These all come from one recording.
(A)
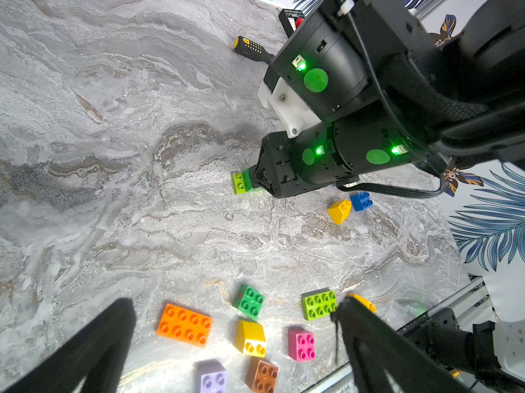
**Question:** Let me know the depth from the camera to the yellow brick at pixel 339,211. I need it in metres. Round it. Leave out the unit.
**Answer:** 0.43

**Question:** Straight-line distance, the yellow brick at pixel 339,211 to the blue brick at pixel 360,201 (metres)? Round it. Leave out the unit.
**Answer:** 0.07

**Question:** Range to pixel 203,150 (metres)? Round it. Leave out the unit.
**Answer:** 0.34

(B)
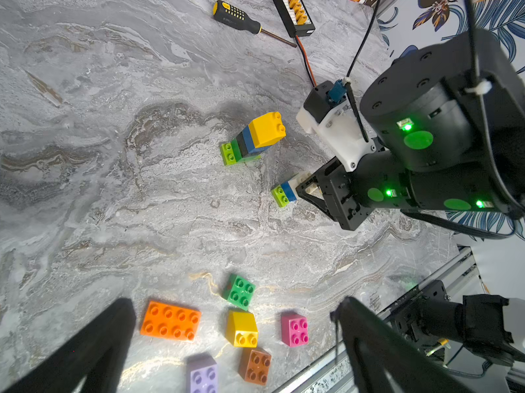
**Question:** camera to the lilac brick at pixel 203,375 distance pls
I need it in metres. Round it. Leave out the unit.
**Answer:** 0.25

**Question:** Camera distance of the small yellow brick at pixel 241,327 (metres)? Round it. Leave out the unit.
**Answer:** 0.28

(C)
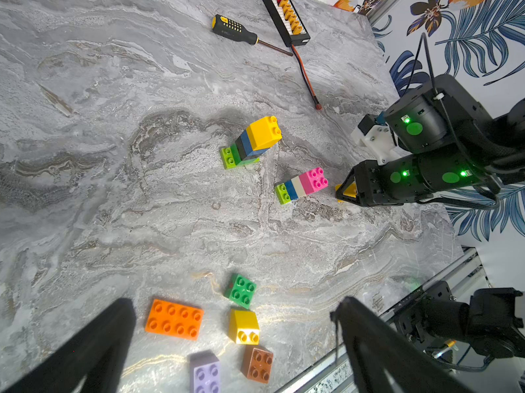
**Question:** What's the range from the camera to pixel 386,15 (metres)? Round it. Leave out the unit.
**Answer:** 0.74

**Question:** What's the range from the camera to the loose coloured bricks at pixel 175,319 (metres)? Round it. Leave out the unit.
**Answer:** 0.26

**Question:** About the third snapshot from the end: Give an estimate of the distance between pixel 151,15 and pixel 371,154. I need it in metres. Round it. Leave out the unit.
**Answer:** 0.42

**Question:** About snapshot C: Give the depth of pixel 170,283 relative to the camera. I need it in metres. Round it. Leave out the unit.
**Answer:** 0.27

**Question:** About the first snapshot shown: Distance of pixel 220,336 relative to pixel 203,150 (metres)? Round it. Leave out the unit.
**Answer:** 0.25

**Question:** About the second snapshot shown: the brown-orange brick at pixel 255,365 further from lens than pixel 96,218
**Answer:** Yes.

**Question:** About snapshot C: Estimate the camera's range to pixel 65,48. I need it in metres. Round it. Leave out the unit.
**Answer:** 0.26

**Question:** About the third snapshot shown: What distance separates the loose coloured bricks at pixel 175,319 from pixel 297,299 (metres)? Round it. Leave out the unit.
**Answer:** 0.19

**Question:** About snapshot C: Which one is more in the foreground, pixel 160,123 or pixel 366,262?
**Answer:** pixel 160,123

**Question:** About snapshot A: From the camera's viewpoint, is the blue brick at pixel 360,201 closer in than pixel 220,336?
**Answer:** No.

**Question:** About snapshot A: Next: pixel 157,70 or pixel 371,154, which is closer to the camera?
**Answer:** pixel 371,154

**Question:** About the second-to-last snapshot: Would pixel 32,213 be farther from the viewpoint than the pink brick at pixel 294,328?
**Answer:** No.

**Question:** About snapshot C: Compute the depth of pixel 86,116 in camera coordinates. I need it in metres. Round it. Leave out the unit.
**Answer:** 0.26

